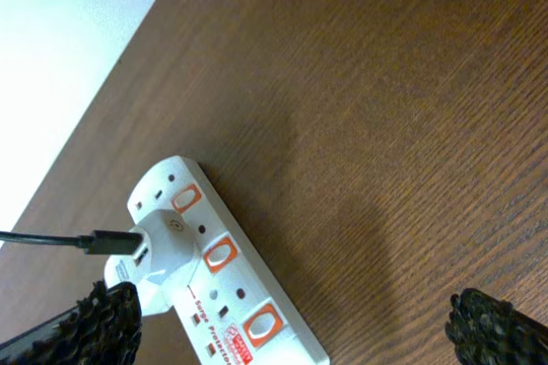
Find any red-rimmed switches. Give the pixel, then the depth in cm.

(220, 253), 22 centimetres

